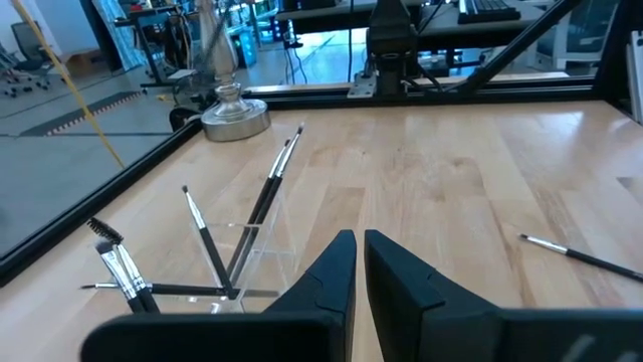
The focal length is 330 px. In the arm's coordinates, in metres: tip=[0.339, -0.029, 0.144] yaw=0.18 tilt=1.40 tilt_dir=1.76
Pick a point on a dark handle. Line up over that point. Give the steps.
Dark handle: pixel (581, 256)
Where the gripper would land: below the image
Gap right in the image ≈ 0.211 m
Gap up in the image ≈ 0.136 m
Image right, in the arm's axes = (cos(yaw), sin(yaw)) = (cos(0.18), sin(0.18)) = (0.984, 0.179)
Image up, in the arm's axes = (-sin(yaw), cos(yaw)) = (-0.179, 0.984)
Move = gap right × image right + gap up × image up = 0.211 × (0.984, 0.179) + 0.136 × (-0.179, 0.984) = (0.183, 0.172) m
Target = tip + move = (0.339, -0.029) + (0.183, 0.172) = (0.522, 0.143) m
Distance to move = √(0.183² + 0.172²) = 0.251 m
Lined up to begin with (within 0.02 m)? 0.251 ≥ 0.02, so no
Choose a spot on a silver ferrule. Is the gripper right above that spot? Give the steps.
Silver ferrule: pixel (111, 260)
Where the gripper would land: below the image
Gap right in the image ≈ -0.139 m
Gap up in the image ≈ 0.056 m
Image right, in the arm's axes = (cos(yaw), sin(yaw)) = (cos(0.18), sin(0.18)) = (0.984, 0.179)
Image up, in the arm's axes = (-sin(yaw), cos(yaw)) = (-0.179, 0.984)
Move = gap right × image right + gap up × image up = -0.139 × (0.984, 0.179) + 0.056 × (-0.179, 0.984) = (-0.147, 0.030) m
Target = tip + move = (0.339, -0.029) + (-0.147, 0.030) = (0.192, 0.001) m
Distance to move = √((-0.147)² + 0.030²) = 0.150 m
Lined up (within 0.02 m)? 0.150 ≥ 0.02, so no
